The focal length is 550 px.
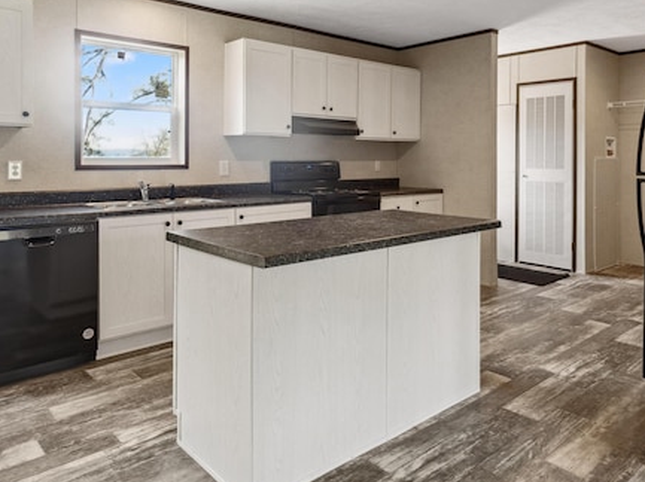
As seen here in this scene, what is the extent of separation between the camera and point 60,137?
382cm

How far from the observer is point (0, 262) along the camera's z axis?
3.05 meters

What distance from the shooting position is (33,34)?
11.7ft

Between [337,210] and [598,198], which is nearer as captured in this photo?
[337,210]

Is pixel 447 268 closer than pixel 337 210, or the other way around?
pixel 447 268

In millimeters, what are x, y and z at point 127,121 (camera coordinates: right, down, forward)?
(-1467, -911, 4221)

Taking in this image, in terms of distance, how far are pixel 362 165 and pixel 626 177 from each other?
3.29m

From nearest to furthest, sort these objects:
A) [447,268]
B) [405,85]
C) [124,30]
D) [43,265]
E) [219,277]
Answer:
[219,277] → [447,268] → [43,265] → [124,30] → [405,85]

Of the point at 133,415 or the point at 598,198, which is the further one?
the point at 598,198

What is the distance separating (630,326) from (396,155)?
9.88 feet

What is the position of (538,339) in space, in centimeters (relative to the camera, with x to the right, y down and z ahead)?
(150, 68, 375)

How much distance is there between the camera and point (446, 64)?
5.49 meters

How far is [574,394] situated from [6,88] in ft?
11.9

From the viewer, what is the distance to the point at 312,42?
5.18 meters

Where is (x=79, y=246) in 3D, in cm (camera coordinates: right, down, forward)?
(-141, 3, 331)

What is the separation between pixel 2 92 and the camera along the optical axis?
3290 mm

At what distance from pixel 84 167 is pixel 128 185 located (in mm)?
330

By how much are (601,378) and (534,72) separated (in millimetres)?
4289

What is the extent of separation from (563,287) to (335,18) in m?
3.35

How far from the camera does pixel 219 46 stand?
178 inches

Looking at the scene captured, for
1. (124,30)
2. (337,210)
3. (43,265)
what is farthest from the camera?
(337,210)

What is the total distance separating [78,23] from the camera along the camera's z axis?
12.5 feet

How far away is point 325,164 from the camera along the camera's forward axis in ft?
17.6
